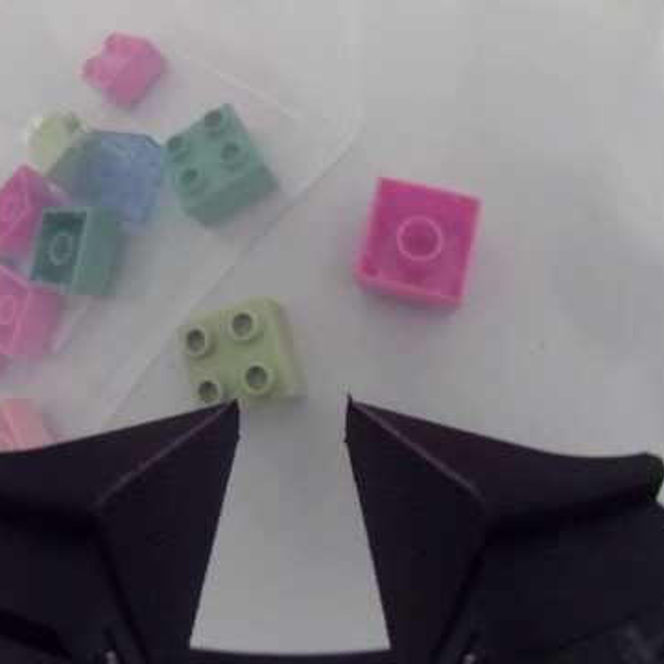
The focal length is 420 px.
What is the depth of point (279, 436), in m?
0.135
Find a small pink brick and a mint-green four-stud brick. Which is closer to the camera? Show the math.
Small pink brick: at (23, 307), depth ~ 15.2 cm
Mint-green four-stud brick: at (237, 342), depth ~ 12.4 cm
Compare the depths: 12.4 < 15.2
Answer: mint-green four-stud brick
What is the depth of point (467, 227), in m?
0.110
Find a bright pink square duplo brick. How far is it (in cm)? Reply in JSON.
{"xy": [421, 224], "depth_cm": 11.4}
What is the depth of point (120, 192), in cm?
15.0
